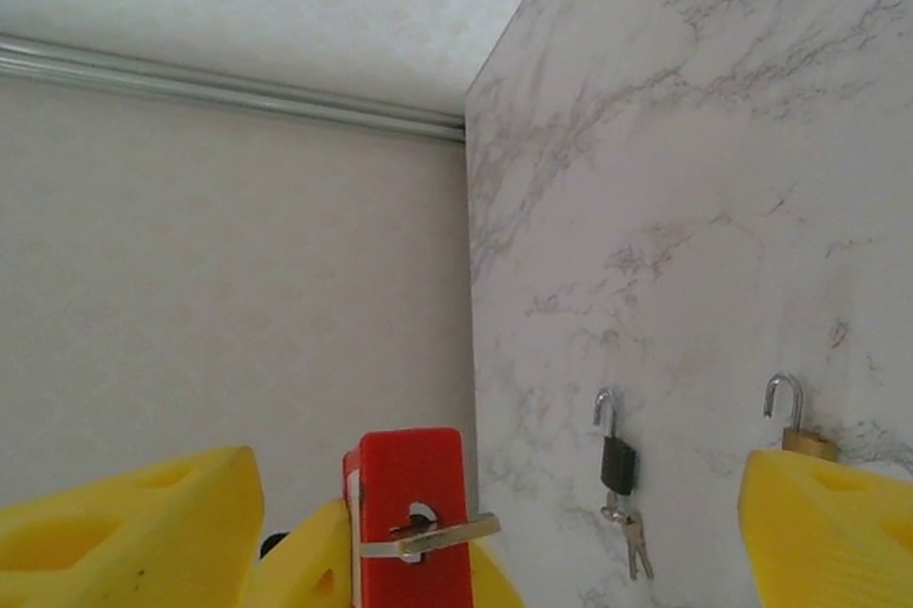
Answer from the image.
<question>Suppose each object is pasted where the other one was. Is the brass padlock at [797, 435] now to the left or right of the red padlock at [402, 482]?</question>
<answer>left</answer>
<question>To nudge the black padlock at [618, 461] with the gripper, which way should the gripper head, right or left, from the camera's view?</question>
<answer>right</answer>
<question>Should a planner that only sees the right half of the picture be able to grasp the brass padlock at [797, 435]?</question>
<answer>yes</answer>
<question>Trimming one side off the image so that the black padlock at [618, 461] is cut out, which side goes, the right or left?</question>
<answer>right</answer>
